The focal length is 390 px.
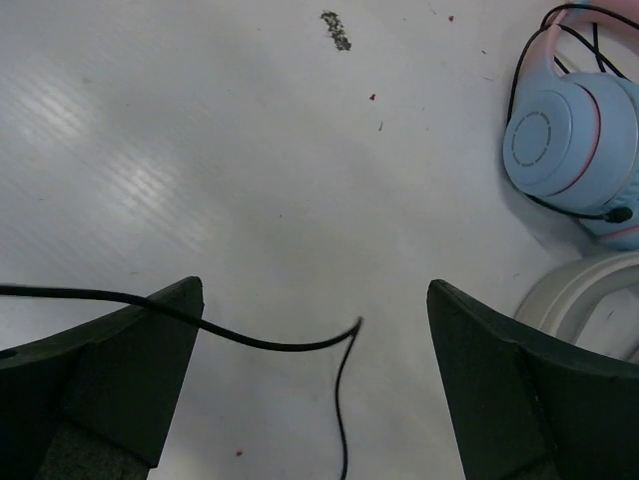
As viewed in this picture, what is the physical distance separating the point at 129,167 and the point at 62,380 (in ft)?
0.546

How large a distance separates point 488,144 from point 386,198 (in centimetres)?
9.0

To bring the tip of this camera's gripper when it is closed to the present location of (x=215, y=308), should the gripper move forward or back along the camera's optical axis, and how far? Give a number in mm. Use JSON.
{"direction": "forward", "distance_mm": 68}

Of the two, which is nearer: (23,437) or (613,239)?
(23,437)

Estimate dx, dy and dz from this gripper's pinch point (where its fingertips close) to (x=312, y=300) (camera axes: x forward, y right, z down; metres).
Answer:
(0.083, -0.004, 0.018)

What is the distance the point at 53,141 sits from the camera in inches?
8.05

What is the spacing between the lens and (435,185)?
26.2 centimetres

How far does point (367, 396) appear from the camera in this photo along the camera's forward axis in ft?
0.772

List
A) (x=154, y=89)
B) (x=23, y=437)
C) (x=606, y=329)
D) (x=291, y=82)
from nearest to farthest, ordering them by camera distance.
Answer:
(x=23, y=437)
(x=154, y=89)
(x=291, y=82)
(x=606, y=329)

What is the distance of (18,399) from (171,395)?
0.063 metres

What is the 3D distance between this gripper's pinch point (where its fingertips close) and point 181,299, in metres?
0.047

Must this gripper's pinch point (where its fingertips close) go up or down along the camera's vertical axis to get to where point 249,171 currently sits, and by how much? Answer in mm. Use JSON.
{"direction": "up", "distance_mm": 58}

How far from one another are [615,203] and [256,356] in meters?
0.224

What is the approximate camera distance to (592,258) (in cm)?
25.4

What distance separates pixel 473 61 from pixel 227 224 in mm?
209

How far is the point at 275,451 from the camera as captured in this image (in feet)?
0.716

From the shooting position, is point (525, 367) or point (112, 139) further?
point (112, 139)

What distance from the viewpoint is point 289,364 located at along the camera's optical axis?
0.738 feet

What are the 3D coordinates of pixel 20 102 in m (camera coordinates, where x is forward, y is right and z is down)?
(0.202, -0.161, -0.070)

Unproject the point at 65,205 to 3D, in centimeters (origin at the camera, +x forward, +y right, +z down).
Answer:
(20.3, -13.8, -1.7)

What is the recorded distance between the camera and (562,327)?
23.3 centimetres

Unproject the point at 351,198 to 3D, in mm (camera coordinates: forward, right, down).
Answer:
(245, 15, -24)

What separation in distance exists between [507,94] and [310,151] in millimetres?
158

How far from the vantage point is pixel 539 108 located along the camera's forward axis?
235 millimetres

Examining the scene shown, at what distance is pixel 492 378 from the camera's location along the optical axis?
0.295 feet

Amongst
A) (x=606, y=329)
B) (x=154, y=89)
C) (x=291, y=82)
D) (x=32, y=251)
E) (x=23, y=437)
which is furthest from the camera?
(x=606, y=329)

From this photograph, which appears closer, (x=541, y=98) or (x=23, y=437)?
(x=23, y=437)
